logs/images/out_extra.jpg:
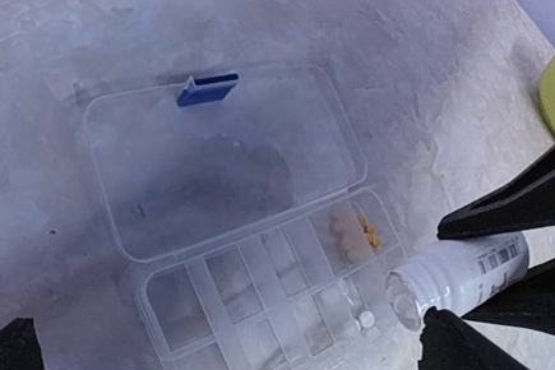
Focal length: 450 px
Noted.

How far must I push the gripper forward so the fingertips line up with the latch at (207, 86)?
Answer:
132 mm
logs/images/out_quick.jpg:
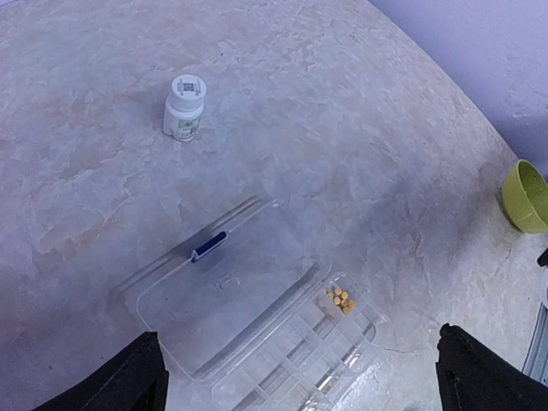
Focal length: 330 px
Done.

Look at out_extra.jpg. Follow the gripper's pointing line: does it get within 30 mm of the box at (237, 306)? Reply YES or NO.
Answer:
NO
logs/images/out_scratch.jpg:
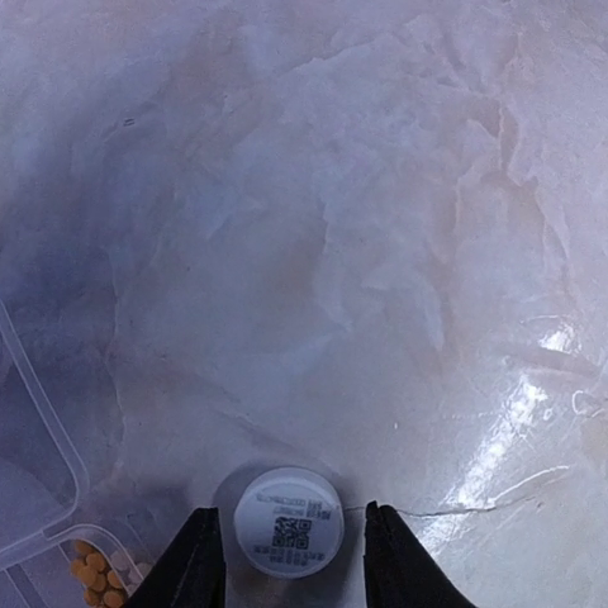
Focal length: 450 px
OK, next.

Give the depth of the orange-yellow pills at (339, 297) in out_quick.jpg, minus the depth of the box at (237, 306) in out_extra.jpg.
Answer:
61 mm
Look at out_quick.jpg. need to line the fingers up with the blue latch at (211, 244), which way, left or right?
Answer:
Left
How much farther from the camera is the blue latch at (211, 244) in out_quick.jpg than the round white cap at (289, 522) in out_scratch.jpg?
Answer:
100 mm
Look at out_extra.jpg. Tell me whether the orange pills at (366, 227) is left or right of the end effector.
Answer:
Right
